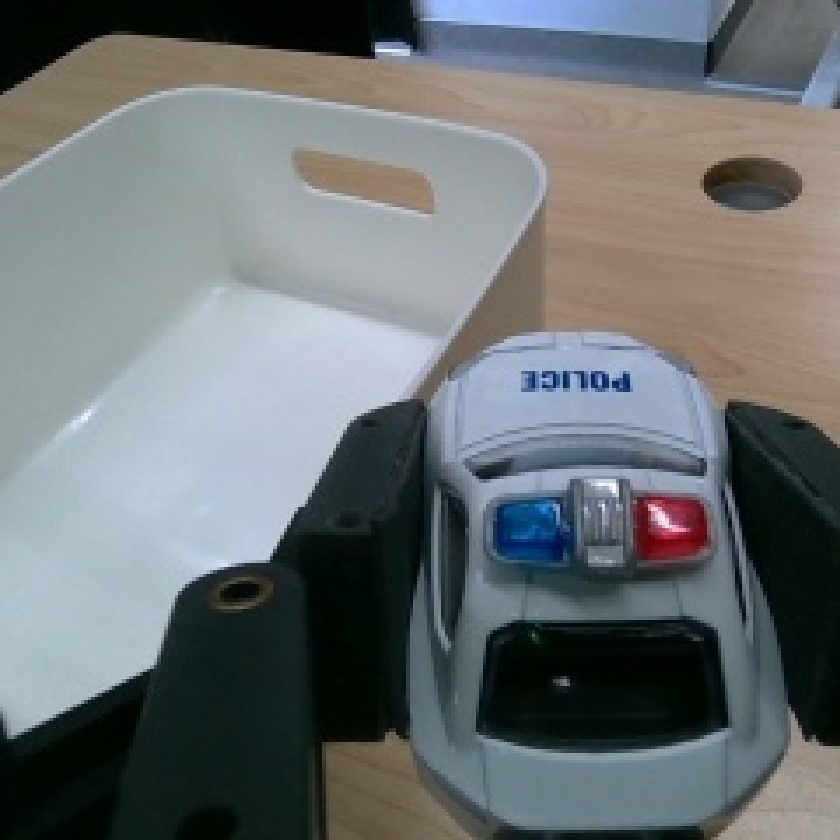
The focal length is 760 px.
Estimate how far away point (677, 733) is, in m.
0.07
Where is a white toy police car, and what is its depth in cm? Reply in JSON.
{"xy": [600, 719], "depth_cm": 7.4}
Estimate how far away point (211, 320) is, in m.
0.36
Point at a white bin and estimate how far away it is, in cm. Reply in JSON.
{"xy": [71, 390], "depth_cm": 32.1}
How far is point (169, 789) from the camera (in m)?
0.05
